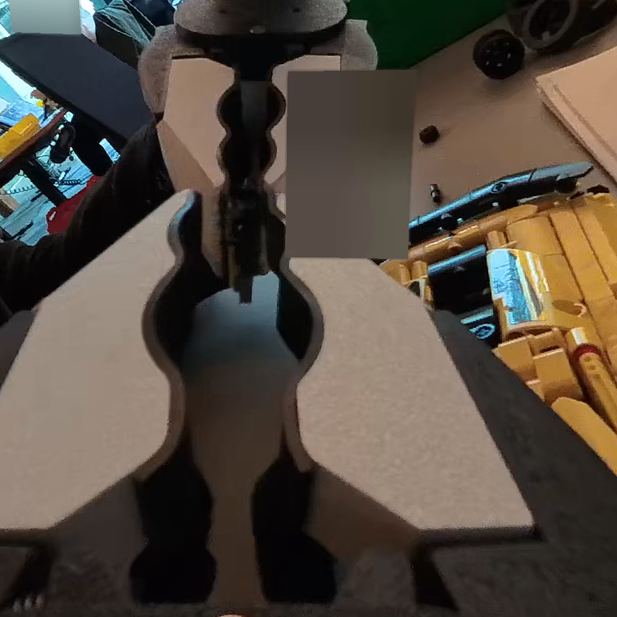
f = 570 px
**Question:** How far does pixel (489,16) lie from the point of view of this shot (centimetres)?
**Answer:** approximately 50.4 centimeters

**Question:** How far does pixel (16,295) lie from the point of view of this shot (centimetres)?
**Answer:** approximately 40.0 centimeters

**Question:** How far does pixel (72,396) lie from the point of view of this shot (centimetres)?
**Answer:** approximately 7.7 centimeters

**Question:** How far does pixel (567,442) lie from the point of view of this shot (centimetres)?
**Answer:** approximately 7.9 centimeters

